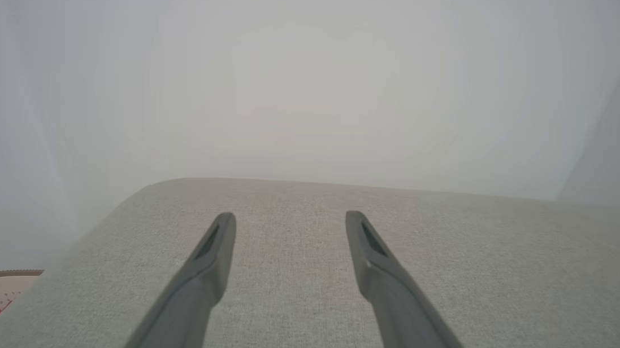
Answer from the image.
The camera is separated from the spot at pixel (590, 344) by 22.6 cm.
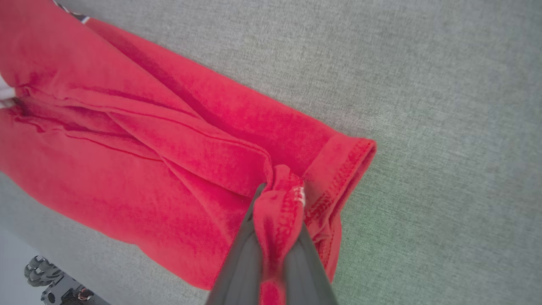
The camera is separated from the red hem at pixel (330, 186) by 9.3 cm.
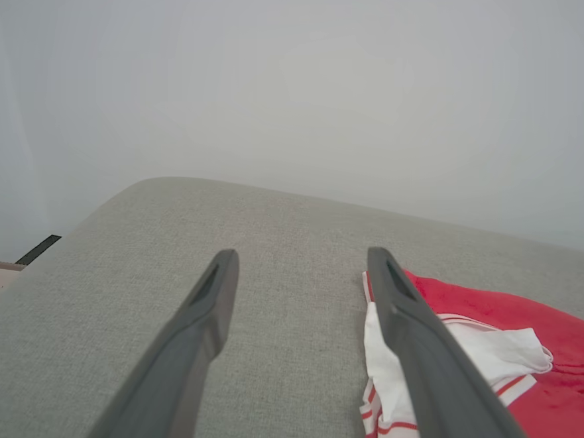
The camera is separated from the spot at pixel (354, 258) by 36.3 cm.
